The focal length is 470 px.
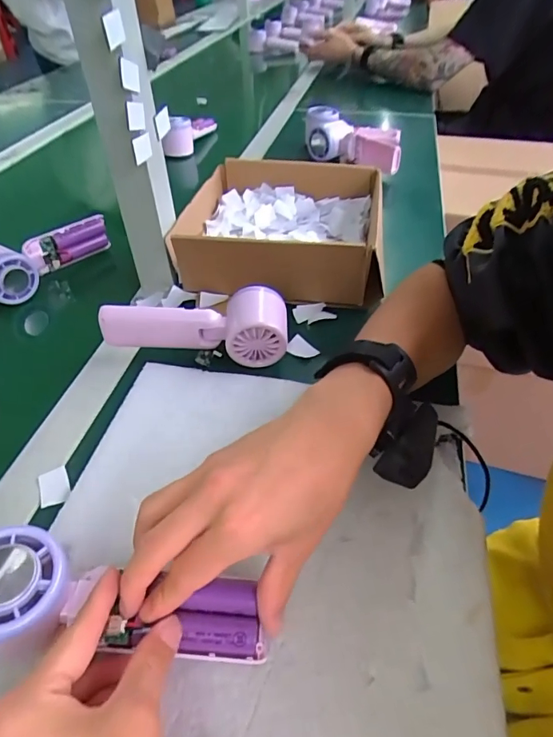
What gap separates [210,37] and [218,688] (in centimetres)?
194.0

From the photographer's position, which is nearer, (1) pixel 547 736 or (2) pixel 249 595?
(2) pixel 249 595

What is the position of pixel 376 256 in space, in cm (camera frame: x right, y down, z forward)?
(9.8, -10.9, 45.4)

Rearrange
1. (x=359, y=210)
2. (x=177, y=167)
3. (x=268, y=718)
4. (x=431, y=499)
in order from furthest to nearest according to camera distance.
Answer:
1. (x=177, y=167)
2. (x=359, y=210)
3. (x=431, y=499)
4. (x=268, y=718)

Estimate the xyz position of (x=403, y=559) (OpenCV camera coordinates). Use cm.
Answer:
(8.0, 12.0, 29.3)

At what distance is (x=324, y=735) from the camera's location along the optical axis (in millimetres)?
234

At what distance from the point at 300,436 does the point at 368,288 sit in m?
0.27

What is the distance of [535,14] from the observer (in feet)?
3.46

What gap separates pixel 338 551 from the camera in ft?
0.98

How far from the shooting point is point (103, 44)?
0.35 m

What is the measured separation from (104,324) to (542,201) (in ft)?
1.17

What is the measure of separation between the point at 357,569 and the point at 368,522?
0.106 ft

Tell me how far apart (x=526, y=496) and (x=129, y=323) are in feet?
2.24

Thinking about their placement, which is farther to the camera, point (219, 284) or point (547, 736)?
point (219, 284)

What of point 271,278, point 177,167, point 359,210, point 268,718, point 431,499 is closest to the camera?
point 268,718

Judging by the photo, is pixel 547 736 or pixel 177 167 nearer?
pixel 547 736

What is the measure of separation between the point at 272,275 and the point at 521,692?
40.9 cm

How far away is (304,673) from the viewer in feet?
0.83

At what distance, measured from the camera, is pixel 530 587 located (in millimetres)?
382

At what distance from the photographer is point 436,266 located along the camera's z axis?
1.295 ft

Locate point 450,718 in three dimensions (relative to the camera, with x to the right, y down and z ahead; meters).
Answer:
(0.088, 0.176, 0.235)

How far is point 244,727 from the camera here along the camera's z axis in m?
0.23

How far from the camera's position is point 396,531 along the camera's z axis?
305 millimetres
